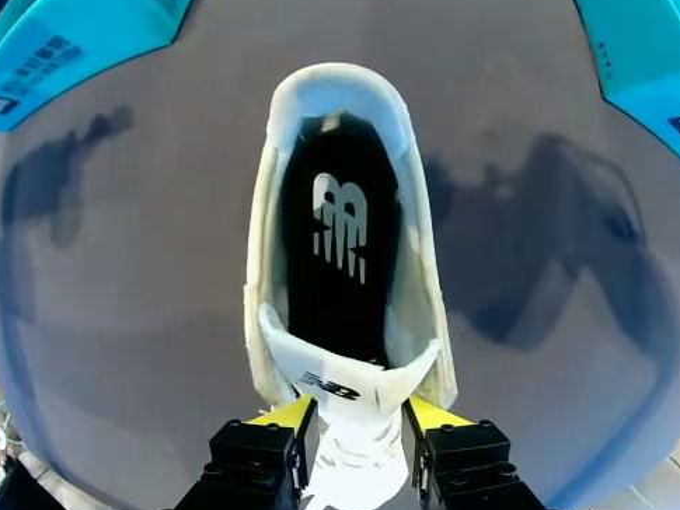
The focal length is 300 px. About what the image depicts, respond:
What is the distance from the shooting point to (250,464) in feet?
0.224

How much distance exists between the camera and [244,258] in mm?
202

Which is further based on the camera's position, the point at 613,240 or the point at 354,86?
the point at 613,240

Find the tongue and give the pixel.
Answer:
(347, 383)

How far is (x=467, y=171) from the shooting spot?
0.632 ft

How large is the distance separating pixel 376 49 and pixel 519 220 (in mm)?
170

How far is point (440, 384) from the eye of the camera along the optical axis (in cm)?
10.4

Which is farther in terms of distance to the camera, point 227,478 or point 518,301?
point 518,301

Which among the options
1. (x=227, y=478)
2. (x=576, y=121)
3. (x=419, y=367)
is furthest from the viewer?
(x=576, y=121)

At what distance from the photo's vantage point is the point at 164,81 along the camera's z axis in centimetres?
18.7

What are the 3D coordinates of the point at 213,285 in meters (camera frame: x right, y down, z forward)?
(-0.094, 0.020, 0.205)

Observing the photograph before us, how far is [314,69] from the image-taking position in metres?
0.073

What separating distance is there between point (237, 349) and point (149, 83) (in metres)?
0.244

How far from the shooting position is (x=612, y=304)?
0.658 feet

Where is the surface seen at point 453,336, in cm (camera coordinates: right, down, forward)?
(8.6, 6.1, 20.6)

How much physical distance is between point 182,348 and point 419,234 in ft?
0.687

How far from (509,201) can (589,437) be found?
1.088 feet

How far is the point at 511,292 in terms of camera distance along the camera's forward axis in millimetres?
202
